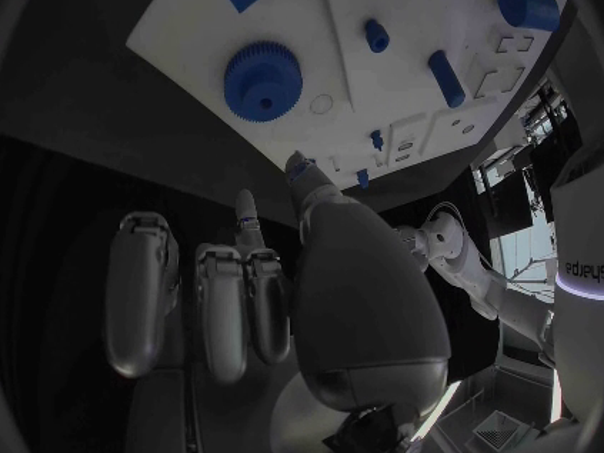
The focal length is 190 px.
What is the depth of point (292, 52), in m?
0.118
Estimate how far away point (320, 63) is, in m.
0.129
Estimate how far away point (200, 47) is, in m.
0.098
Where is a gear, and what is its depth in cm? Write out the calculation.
Pixel: (263, 79)
Opposite edges: (262, 42), (262, 122)
Span in the image = 122 - 42 = 80 px
Physical span ≈ 5.0 cm
Depth = focal length × physical span / span in the image = 190 × 5.0 / 80 = 11.9 cm
